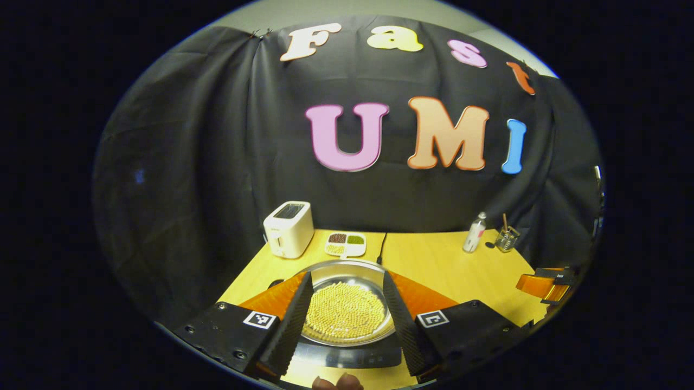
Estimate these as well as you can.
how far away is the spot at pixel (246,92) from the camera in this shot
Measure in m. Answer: 0.571 metres.
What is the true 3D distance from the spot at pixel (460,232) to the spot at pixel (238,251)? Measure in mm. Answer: 1118 millimetres.
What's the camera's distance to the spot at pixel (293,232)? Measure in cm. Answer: 53.8 centimetres.
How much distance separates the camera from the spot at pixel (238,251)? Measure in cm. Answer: 72.4 centimetres.
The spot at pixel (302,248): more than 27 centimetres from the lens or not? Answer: Yes.
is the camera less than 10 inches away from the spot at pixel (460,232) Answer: No.
